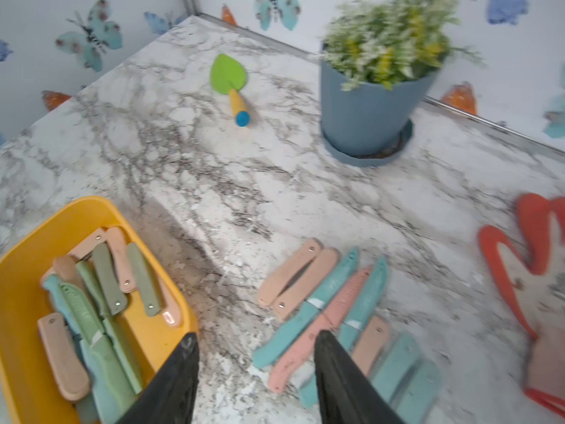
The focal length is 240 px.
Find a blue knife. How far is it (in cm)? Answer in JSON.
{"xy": [269, 352], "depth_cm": 25.1}
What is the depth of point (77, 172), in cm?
41.0
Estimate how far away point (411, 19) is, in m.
0.213
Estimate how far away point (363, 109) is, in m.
0.269
